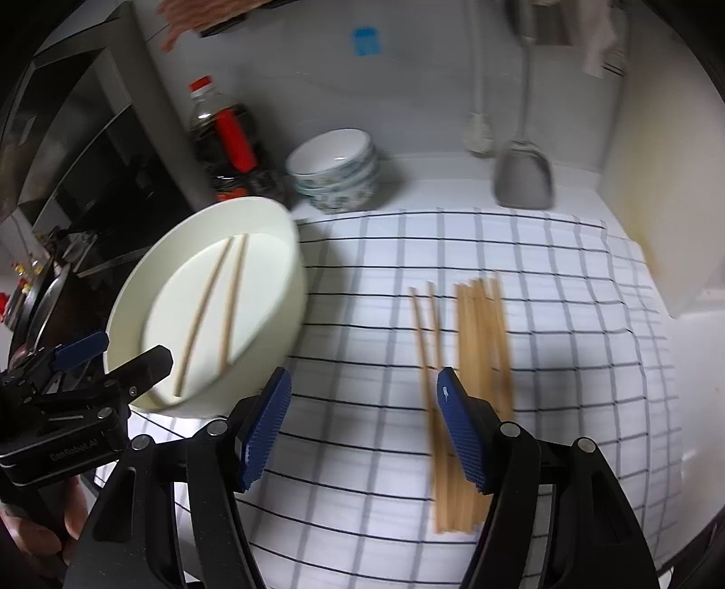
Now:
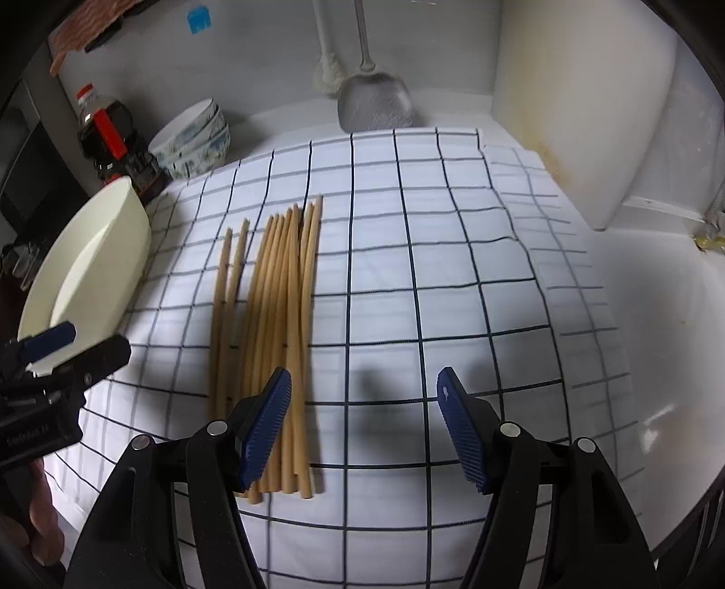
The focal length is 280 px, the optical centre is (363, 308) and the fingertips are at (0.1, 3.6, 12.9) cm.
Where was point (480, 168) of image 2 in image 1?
[605, 260]
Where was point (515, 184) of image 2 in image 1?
[626, 276]
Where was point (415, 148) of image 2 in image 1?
[563, 235]
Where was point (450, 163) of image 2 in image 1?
[587, 254]
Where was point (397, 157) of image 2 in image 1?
[552, 243]
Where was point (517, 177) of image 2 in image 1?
[627, 270]
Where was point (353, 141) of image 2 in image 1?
[516, 218]
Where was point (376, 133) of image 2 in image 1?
[533, 215]
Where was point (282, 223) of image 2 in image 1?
[470, 293]
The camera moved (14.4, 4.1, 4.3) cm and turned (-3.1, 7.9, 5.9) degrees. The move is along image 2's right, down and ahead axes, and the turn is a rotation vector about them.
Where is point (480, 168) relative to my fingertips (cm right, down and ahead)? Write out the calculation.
Same point in image 1: (605, 260)
Lens distortion: too large to triangulate
Depth ≈ 24.8 cm
Right of the camera ≈ 12.3 cm
Down from the camera ≈ -14.8 cm
From the fingertips = (right, down, depth) − fingertips = (12.3, -14.8, 24.8) − (0.1, 3.6, 12.9) = (12.2, -18.4, 11.9) cm
Between the fingers? no
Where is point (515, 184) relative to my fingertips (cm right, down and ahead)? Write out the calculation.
Same point in image 1: (626, 276)
Lens distortion: large, but it has little effect on this depth
Corrected for the turn = (626, 276) rotated by (3.1, -7.9, -5.9) degrees = (559, 242)
Parallax in y = 242 − 184 = 58 px
Pixels from centre = 242 − 308 = -66 px
Depth = (focal length × move down − pixels from centre × move ahead) / parallax = (280 × 4.1 − (-66) × 4.3) / 58 = (1148 − (-283.8)) / 58 = 1431.8 / 58 = 24.7 cm
Right of the camera ≈ 16.4 cm
Down from the camera ≈ -13.4 cm
From the fingertips = (right, down, depth) − fingertips = (16.4, -13.4, 24.7) − (0.1, 3.6, 12.9) = (16.3, -17.0, 11.8) cm
Between the fingers? no
